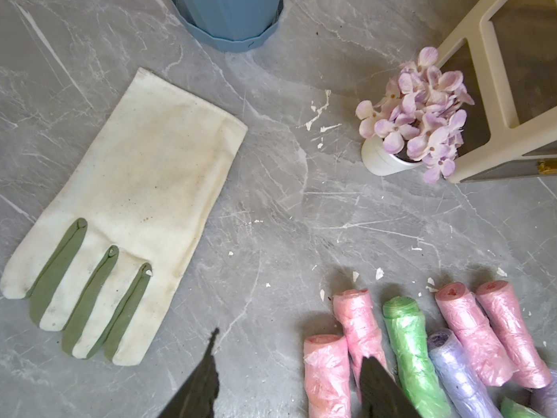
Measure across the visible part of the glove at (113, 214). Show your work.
Actual size ≈ 13.3 cm
Edges: (62, 188), (191, 255)
Size in pixels = √((191 − 62)² + (255 − 188)²) = 145 px
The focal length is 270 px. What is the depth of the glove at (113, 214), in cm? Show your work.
Depth = focal length × actual size ÷ size in pixels = 270 × 13.3 ÷ 145 = 24.8 cm
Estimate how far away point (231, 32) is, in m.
0.29
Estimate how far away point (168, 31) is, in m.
0.31
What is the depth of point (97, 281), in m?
0.24
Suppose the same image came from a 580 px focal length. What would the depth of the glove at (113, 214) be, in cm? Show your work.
Depth = focal length × actual size ÷ size in pixels = 580 × 13.3 ÷ 145 = 53.2 cm
